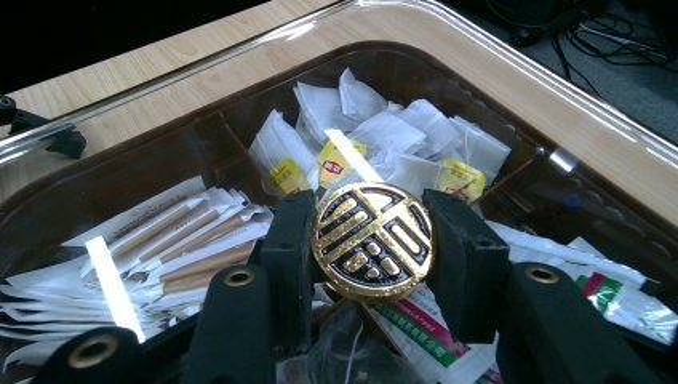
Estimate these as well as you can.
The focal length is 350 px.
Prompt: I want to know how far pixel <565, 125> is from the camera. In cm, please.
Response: 27.0 cm or so.

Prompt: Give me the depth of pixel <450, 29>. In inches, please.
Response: It's about 13.4 in away.

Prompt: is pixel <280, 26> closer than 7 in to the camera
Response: no

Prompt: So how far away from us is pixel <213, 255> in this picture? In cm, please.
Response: Depth: 16.5 cm.

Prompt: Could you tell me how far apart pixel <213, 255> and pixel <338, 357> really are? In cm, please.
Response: About 7.7 cm.

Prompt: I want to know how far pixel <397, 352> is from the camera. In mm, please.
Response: Estimated at 128 mm.

